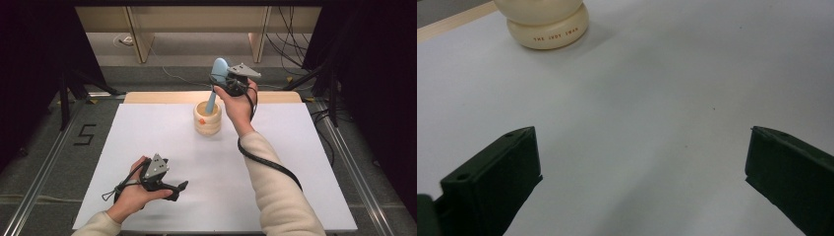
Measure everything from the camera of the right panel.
how far is it the holder seen at (549, 27) to point (486, 58)
A rough figure will do. Answer: ~9 cm
What's the depth to the holder seen at (549, 27)? A rough figure will do. Answer: ~25 cm
Which one is closer up, point (623, 20) or point (641, 184)? Answer: Point (641, 184)
Find which of point (636, 185) and point (437, 143) lies farther from the camera. Answer: Point (437, 143)
Depth to point (536, 223), please. A rough figure will do. Answer: ~15 cm
How much more distant from the viewpoint is point (486, 58) than point (621, 159)? A rough figure will do. Answer: ~9 cm
How far would I have to move to get from point (437, 143) to point (636, 185) in a straight line? A rough figure will do. Answer: ~19 cm
Can you measure point (623, 20) to point (621, 159)? A rough figure will do. Answer: ~22 cm
